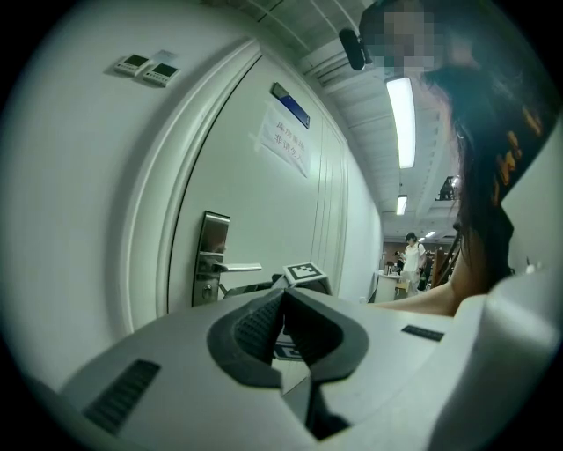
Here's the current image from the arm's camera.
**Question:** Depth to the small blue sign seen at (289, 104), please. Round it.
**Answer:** ~52 centimetres

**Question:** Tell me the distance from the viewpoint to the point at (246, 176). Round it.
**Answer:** ~39 centimetres

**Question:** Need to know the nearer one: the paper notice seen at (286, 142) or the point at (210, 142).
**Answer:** The point at (210, 142)

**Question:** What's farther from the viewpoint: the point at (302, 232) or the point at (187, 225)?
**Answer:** The point at (302, 232)

